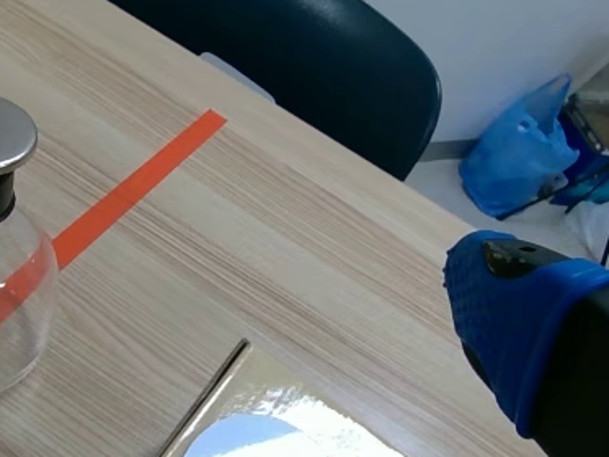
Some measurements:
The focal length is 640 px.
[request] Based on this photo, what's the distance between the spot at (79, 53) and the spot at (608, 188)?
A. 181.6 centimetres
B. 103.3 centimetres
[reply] A
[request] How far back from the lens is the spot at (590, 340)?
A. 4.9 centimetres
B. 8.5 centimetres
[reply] B
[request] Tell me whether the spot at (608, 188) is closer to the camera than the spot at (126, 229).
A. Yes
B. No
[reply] B
